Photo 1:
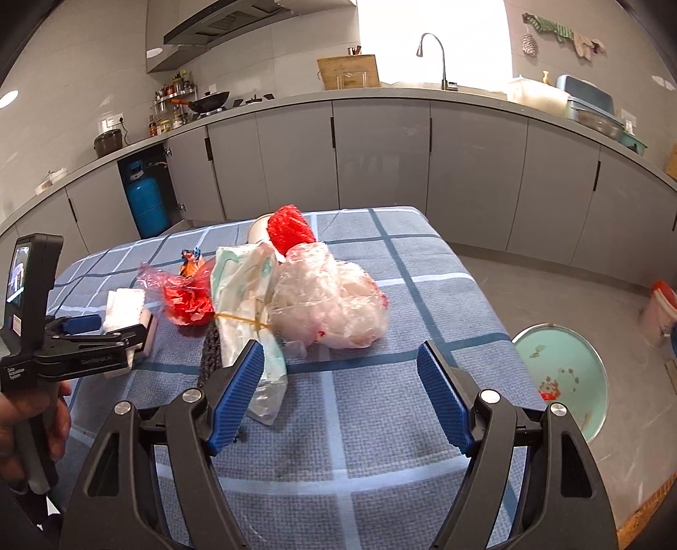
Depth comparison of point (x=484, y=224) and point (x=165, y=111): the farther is point (x=165, y=111).
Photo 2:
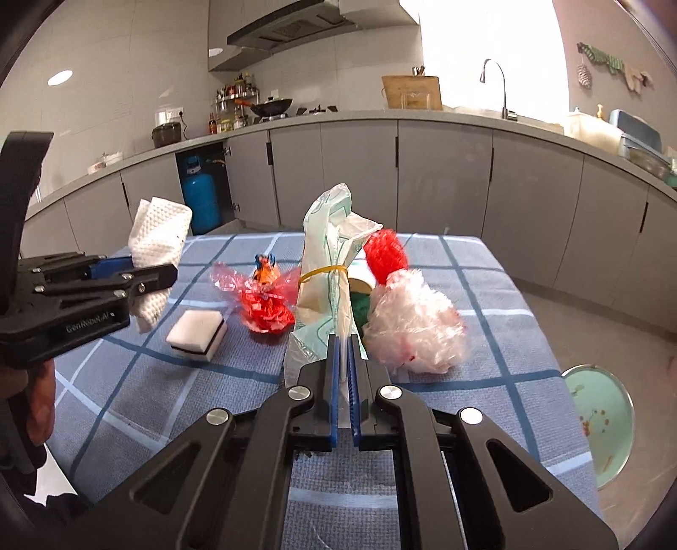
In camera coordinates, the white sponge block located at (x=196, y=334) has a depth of 24.5 centimetres.
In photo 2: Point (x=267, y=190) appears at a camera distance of 163.3 centimetres.
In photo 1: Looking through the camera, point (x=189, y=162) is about 141.3 centimetres away.
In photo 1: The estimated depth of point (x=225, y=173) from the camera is 139.2 centimetres.
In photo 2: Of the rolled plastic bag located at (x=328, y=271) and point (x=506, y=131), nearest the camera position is the rolled plastic bag located at (x=328, y=271).
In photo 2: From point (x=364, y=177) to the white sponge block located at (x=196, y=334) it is 118.0 centimetres.
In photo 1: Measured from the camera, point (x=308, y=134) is 110.0 centimetres away.
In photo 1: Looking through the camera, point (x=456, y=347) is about 21.7 centimetres away.
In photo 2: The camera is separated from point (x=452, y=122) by 87.0 centimetres.
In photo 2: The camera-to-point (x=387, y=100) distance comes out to 133.0 centimetres.
